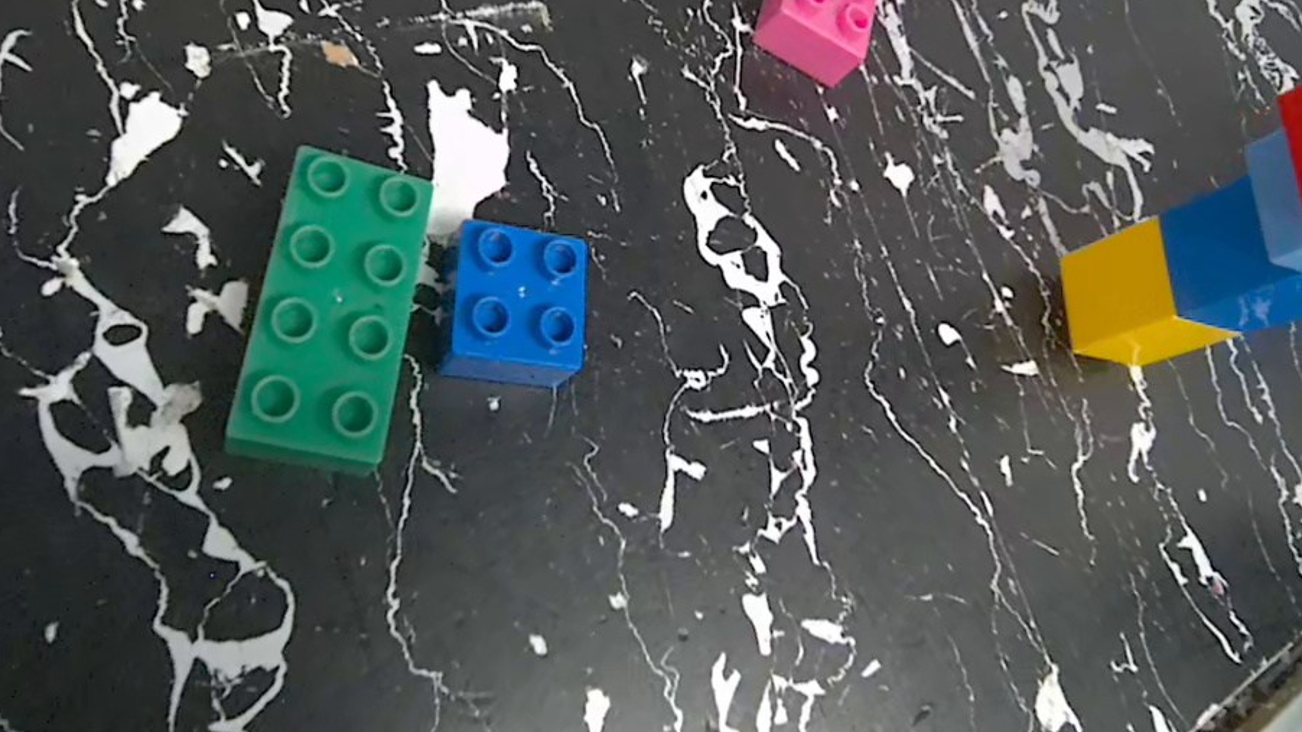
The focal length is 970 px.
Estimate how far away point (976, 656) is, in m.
0.274
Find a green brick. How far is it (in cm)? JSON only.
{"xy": [325, 348], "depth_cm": 20.6}
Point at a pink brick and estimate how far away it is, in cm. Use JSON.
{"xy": [816, 23], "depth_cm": 29.7}
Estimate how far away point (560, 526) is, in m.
0.235
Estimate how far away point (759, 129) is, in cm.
30.0
